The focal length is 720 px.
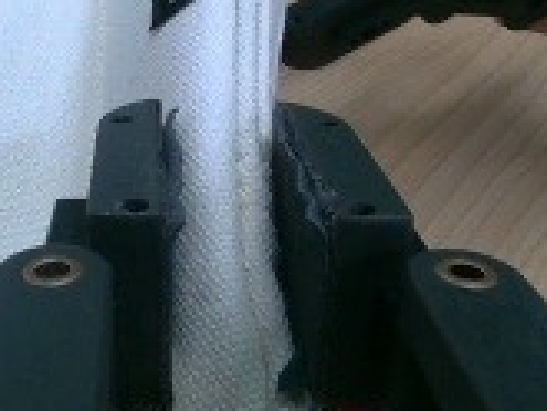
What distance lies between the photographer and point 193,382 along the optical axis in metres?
0.097

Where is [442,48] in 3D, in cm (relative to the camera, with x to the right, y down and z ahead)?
(7.1, -6.8, 31.8)

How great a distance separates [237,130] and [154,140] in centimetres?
1.8

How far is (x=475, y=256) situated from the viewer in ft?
0.274

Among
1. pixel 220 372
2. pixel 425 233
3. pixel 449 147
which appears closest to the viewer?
pixel 220 372

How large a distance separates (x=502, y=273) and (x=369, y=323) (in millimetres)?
16

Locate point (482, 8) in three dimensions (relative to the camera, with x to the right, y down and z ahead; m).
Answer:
(0.055, -0.053, 0.200)

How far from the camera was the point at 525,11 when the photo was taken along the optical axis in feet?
0.623

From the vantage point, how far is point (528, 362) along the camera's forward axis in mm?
67

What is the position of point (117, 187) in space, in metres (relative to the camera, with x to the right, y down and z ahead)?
(-0.020, -0.002, 0.089)

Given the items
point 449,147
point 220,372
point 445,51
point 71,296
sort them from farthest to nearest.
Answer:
1. point 445,51
2. point 449,147
3. point 220,372
4. point 71,296

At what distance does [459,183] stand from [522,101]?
0.242ft

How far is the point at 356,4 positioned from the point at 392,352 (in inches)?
5.41

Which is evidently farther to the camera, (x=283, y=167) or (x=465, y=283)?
(x=283, y=167)

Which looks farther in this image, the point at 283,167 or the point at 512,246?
the point at 512,246

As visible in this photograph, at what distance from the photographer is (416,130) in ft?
0.908

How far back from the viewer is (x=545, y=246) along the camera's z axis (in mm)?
269

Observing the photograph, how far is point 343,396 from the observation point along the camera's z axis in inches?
3.61

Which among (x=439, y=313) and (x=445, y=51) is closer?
(x=439, y=313)

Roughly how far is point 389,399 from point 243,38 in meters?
0.073

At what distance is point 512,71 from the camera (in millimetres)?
331

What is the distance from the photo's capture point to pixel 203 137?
11.7 centimetres

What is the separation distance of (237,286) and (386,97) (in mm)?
195
